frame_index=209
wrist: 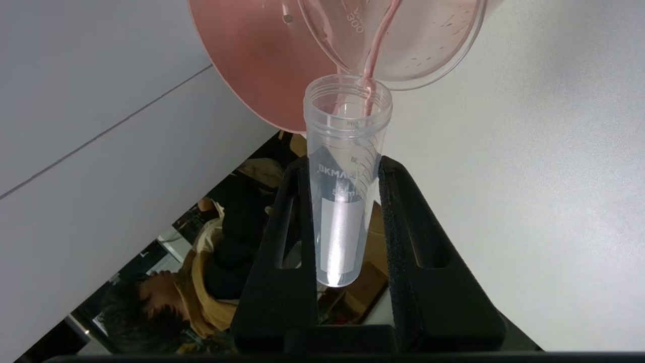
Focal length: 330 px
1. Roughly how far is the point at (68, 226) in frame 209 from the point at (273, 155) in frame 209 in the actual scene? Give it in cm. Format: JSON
{"result_cm": 77.9}
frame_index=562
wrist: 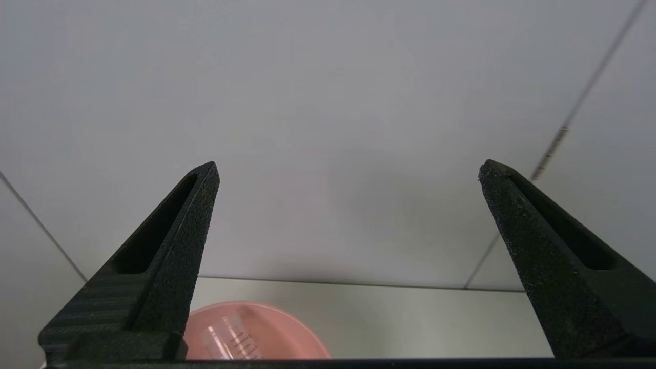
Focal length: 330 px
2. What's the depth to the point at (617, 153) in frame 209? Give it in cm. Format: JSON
{"result_cm": 20.0}
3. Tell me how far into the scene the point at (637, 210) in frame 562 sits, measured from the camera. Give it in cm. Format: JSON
{"result_cm": 27.3}
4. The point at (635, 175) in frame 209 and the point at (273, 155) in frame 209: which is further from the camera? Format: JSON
{"result": "point at (273, 155) in frame 209"}
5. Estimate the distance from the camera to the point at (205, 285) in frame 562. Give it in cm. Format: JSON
{"result_cm": 34.1}
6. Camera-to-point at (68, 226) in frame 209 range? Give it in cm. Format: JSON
{"result_cm": 41.8}
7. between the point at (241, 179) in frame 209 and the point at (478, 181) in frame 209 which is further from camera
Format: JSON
{"result": "point at (241, 179) in frame 209"}
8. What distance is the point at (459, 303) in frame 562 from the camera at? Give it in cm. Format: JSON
{"result_cm": 33.9}
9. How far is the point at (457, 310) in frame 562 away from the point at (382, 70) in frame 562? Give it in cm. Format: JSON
{"result_cm": 26.2}
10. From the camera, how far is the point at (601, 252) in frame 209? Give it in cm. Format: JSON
{"result_cm": 25.1}
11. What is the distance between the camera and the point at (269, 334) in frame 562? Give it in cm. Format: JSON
{"result_cm": 26.1}
